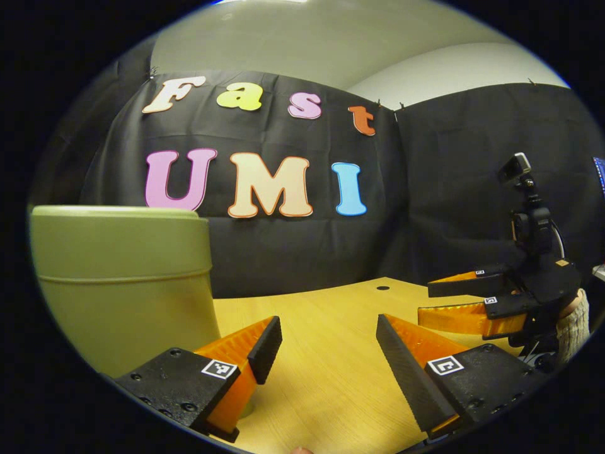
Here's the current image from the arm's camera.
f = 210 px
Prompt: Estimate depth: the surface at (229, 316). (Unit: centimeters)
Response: Looking through the camera, the surface at (229, 316) is about 48.0 cm away.

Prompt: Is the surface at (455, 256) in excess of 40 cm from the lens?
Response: yes

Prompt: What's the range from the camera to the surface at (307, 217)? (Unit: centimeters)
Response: The surface at (307, 217) is at a depth of 80.0 cm.

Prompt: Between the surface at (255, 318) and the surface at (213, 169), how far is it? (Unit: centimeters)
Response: The distance separating the surface at (213, 169) and the surface at (255, 318) is roughly 58.0 cm.

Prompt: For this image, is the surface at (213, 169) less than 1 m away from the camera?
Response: yes

